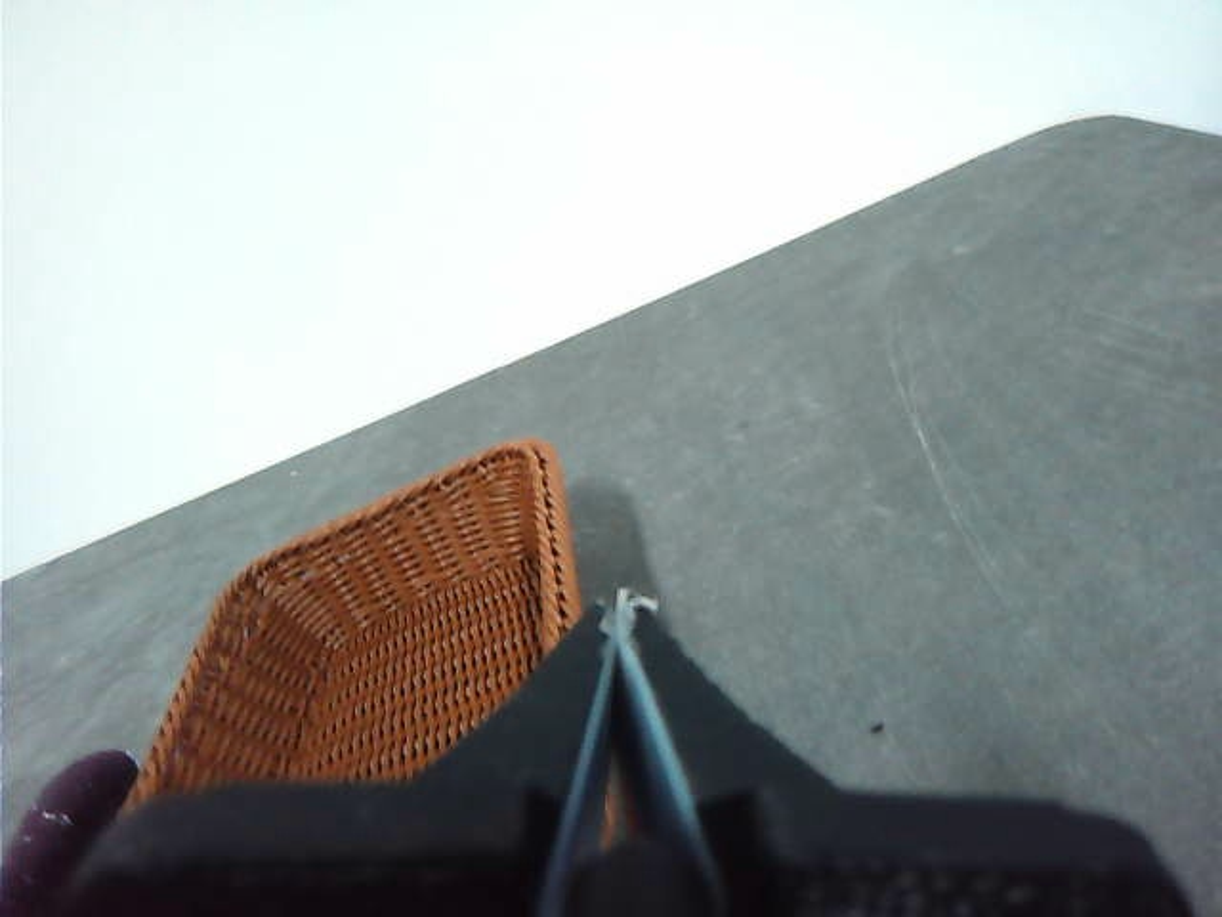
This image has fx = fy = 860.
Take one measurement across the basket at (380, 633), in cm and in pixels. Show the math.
Physical size ≈ 18.2 cm
Edges: (150, 753), (572, 552)
Size in the image = √((572 - 150)² + (753 - 552)²) = 467 px
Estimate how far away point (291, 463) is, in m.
0.767
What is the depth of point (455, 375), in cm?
77.4
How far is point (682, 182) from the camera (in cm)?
71.5
